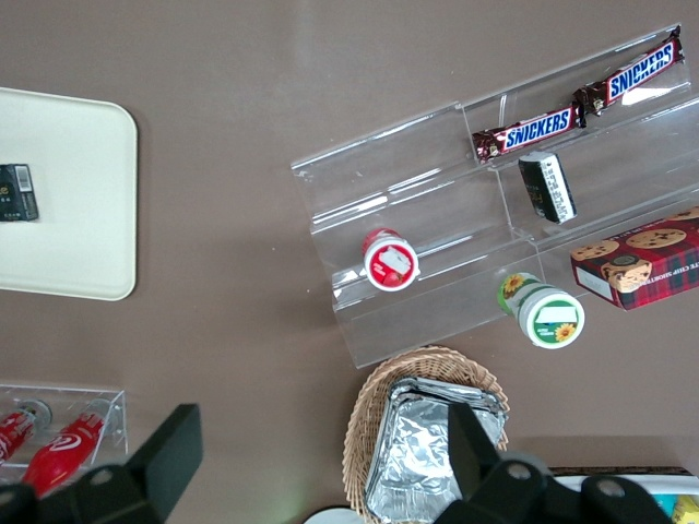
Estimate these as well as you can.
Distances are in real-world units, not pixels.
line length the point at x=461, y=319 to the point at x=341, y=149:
26.1 cm.
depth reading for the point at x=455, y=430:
12.7 cm.
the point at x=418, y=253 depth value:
59.4 cm.
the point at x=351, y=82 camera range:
54.2 cm.
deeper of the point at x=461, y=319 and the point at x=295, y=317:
The point at x=295, y=317.
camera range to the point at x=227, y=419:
65.3 cm.
